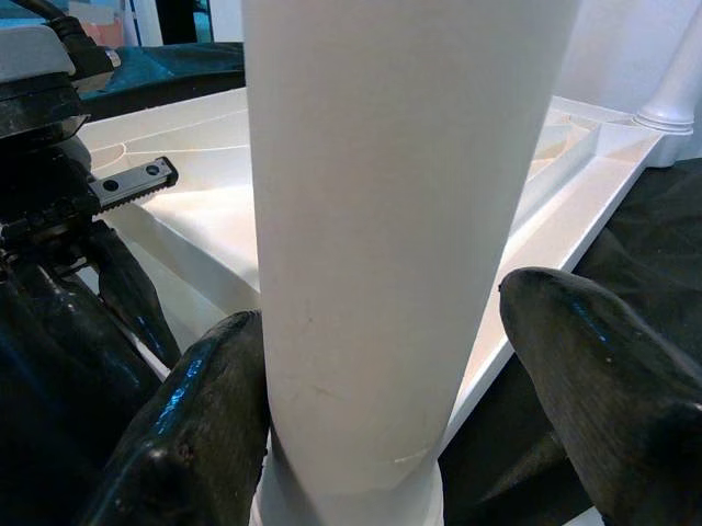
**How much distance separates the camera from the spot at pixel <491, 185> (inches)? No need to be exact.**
about 2 inches

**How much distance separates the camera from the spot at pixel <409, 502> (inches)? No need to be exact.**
about 3 inches

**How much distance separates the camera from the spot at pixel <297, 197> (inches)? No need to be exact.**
about 2 inches

